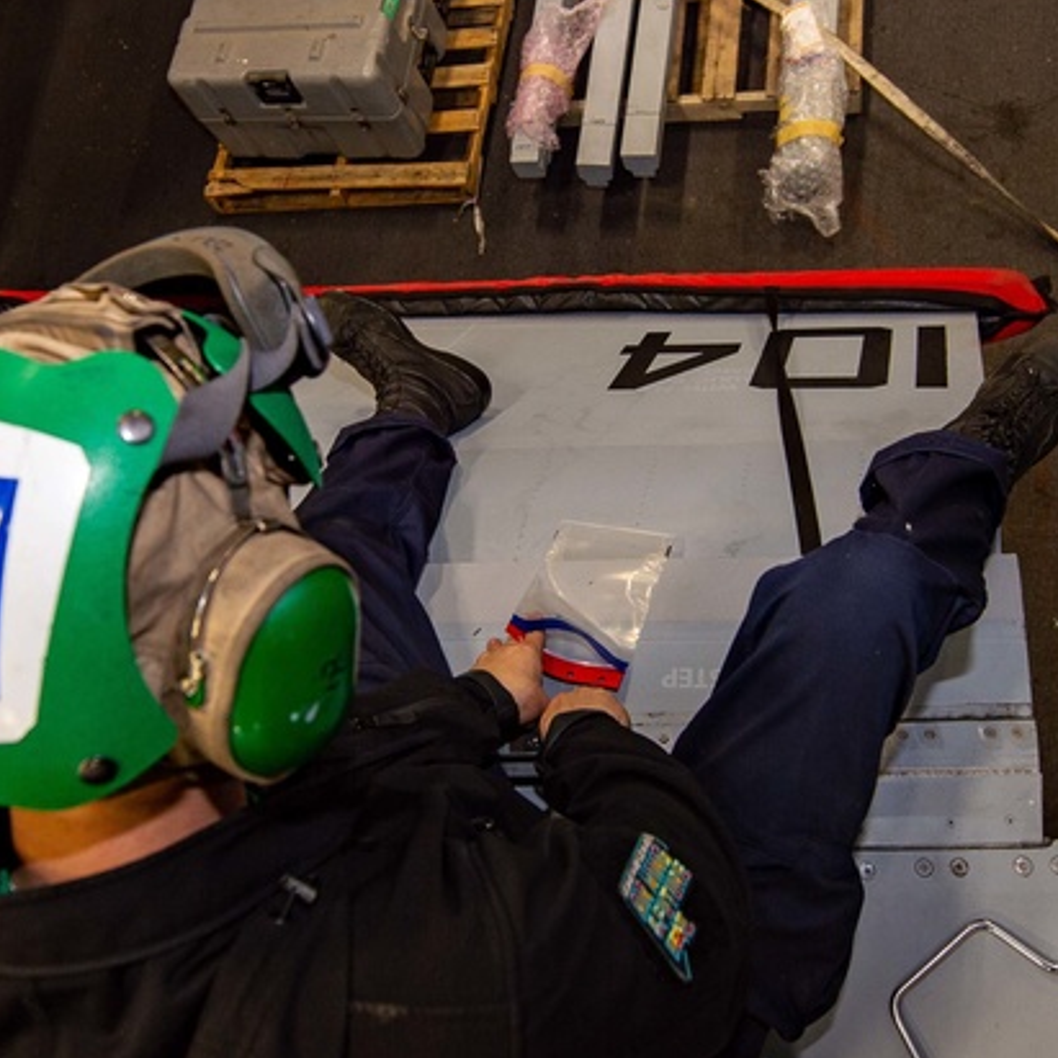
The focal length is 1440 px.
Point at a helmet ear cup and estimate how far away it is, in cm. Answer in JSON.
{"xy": [269, 652], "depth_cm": 66.5}
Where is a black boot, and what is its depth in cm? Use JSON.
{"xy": [405, 366], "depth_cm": 146.3}
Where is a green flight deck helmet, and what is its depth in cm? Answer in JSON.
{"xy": [96, 539], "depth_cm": 64.9}
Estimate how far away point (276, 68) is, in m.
1.784
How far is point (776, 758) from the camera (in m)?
1.012
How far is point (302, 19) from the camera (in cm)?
179.6
